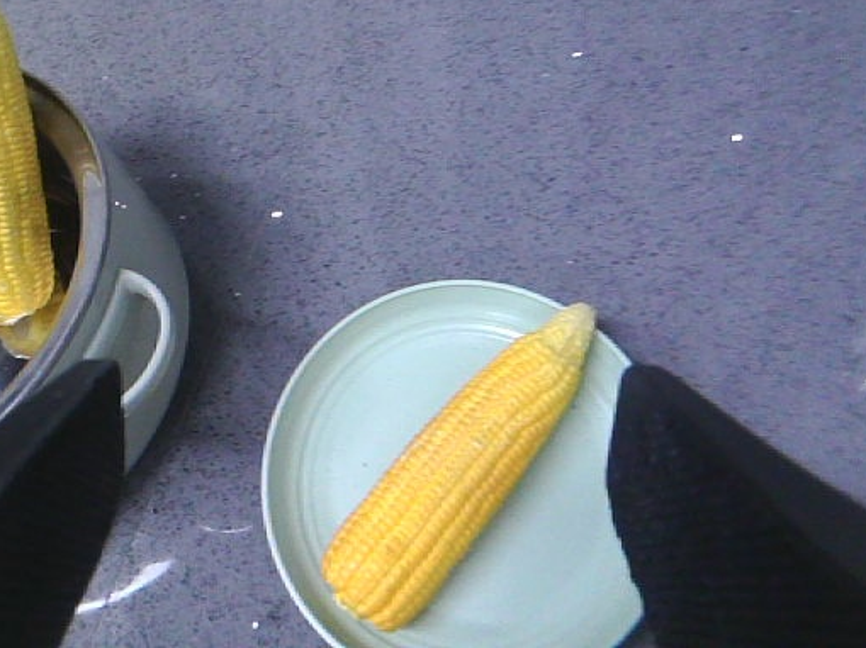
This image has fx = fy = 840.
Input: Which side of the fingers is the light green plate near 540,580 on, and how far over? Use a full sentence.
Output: Relative to the jaws, the side-to-side position of the light green plate near 540,580 is 7.9cm to the right.
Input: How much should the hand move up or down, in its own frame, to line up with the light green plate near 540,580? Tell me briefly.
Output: The gripper should go 22.6cm down.
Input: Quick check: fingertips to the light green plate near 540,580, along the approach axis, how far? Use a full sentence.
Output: Projected onto the approach axis, the distance from the fingertips to the light green plate near 540,580 comes to 20.0cm.
